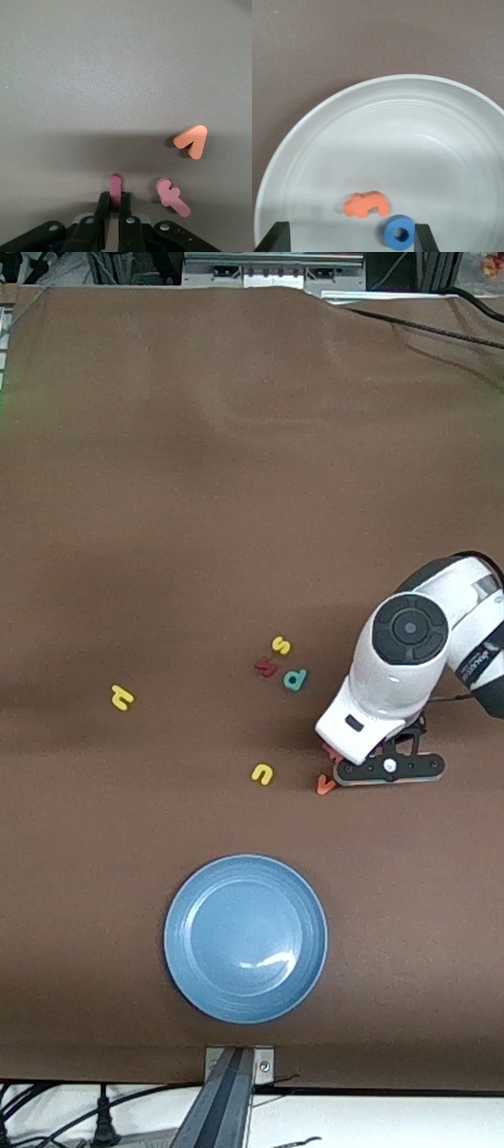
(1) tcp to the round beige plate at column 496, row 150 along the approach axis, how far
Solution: 0.06 m
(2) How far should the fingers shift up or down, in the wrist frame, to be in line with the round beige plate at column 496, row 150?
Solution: up: 0.04 m
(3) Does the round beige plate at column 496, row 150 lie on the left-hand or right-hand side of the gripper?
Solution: right
